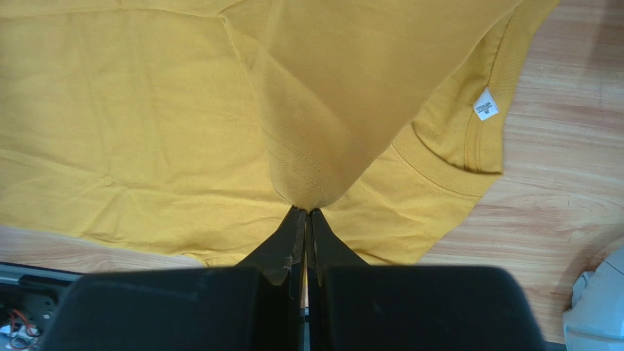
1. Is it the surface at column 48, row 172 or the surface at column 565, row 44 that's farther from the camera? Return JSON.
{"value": "surface at column 48, row 172"}
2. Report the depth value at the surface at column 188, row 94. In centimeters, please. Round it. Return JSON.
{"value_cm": 26}
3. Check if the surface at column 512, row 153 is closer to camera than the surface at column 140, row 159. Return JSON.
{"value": true}
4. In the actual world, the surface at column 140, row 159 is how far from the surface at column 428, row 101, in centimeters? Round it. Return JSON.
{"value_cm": 26}
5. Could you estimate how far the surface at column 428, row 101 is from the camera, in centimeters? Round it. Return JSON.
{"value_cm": 24}
